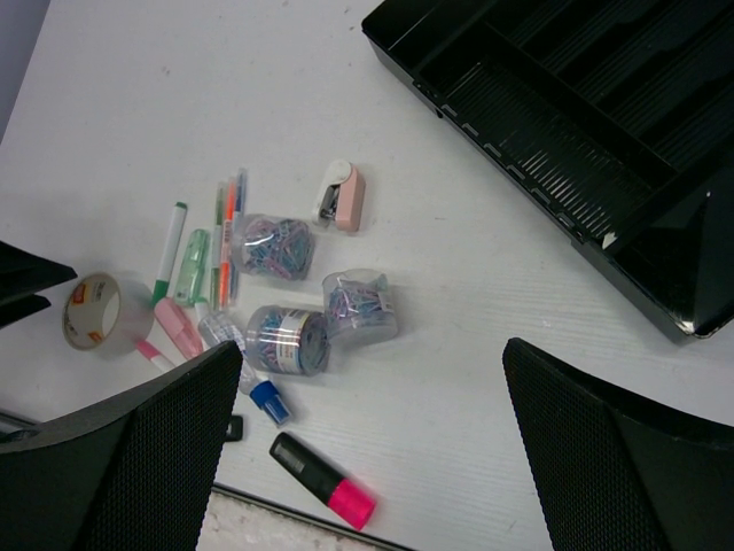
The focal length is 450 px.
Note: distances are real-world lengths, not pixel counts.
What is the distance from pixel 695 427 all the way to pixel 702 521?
0.064 ft

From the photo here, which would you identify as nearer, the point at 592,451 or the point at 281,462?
the point at 592,451

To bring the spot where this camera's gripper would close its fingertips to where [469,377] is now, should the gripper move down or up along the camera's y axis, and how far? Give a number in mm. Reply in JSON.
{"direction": "down", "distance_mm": 58}

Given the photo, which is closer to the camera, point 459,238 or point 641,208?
point 641,208

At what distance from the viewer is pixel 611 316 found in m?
0.339

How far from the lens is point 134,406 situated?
88 mm

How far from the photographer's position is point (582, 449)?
3.73 inches

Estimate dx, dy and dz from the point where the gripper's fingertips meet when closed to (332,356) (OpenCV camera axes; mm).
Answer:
(-39, 49, 261)

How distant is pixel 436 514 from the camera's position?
0.350 metres

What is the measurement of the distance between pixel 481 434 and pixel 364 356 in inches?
4.62

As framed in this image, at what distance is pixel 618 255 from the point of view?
1.116 ft

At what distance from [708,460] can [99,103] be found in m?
0.749

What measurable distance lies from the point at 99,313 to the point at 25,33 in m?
0.583

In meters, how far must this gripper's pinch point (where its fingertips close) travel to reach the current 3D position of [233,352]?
0.044

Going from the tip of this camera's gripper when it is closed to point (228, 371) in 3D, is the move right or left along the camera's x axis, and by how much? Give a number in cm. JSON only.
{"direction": "left", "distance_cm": 4.3}

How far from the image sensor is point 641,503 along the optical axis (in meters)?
0.074

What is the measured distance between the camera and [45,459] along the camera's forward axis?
0.061 meters

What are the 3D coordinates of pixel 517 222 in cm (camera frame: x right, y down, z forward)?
(11.9, -5.1, 38.0)

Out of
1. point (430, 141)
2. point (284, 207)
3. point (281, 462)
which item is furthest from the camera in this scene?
point (284, 207)

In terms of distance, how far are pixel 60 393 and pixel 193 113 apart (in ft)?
1.194

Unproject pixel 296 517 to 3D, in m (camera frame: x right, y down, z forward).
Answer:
(-0.069, 0.203, 0.388)

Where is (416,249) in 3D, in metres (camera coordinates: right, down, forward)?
(0.036, -0.030, 0.405)

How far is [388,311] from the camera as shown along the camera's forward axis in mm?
361

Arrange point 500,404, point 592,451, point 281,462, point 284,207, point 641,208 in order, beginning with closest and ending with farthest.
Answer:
point 592,451, point 641,208, point 500,404, point 281,462, point 284,207

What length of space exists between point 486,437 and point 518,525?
0.064 m

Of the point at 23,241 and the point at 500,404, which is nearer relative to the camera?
the point at 500,404

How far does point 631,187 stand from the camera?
0.349m
